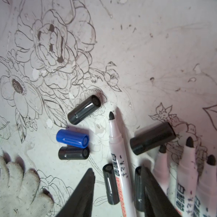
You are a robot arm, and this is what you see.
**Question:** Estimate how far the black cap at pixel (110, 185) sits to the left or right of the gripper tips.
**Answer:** Left: 0.7 cm

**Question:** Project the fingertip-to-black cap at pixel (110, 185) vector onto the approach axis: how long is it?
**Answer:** 1.2 cm

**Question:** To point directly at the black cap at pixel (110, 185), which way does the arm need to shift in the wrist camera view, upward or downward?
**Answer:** Down

